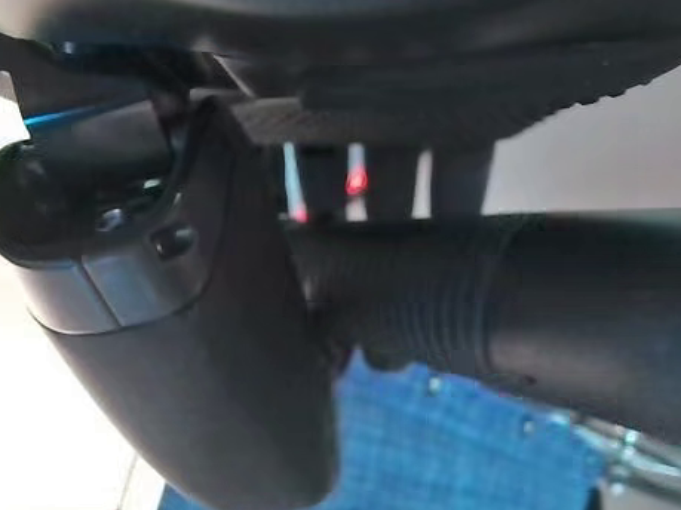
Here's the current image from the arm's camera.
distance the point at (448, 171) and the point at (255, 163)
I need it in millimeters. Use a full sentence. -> Between the point at (448, 171) and the point at (255, 163), the distance is 58mm.
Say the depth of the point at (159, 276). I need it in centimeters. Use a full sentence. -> The range from the camera to the point at (159, 276) is 5.4cm.
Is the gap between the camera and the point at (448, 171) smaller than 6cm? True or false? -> False
